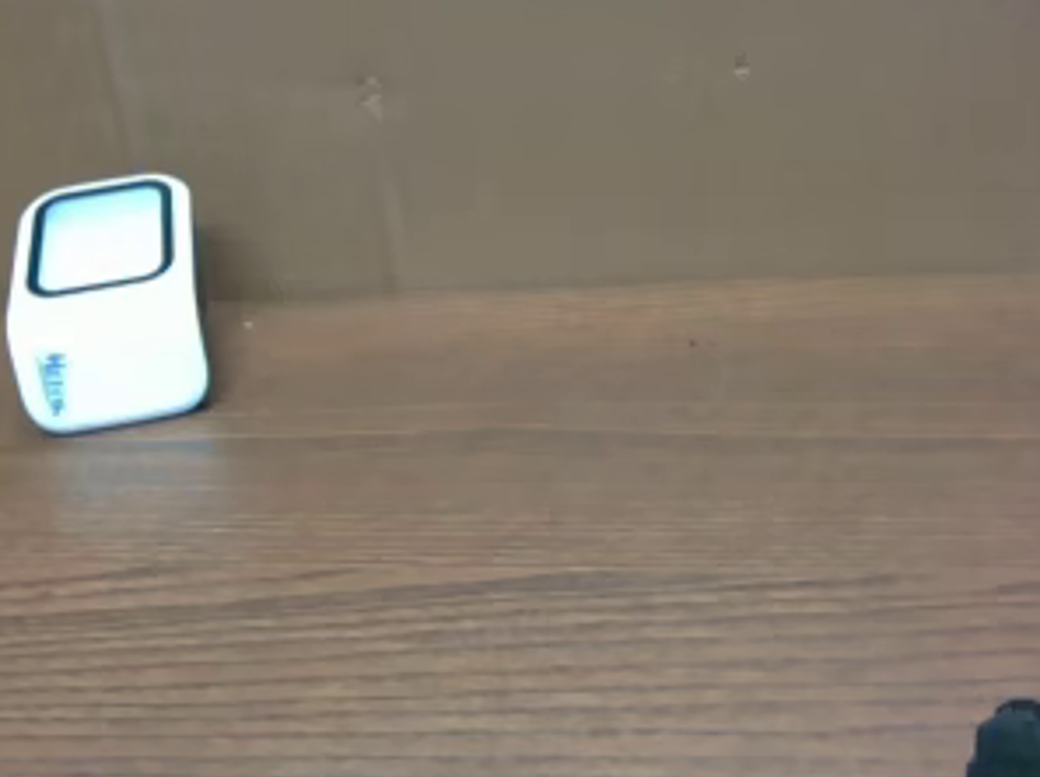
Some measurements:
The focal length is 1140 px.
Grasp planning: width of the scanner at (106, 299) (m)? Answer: Approximately 0.091 m.
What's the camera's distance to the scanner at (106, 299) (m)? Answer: I'd say 0.538 m.
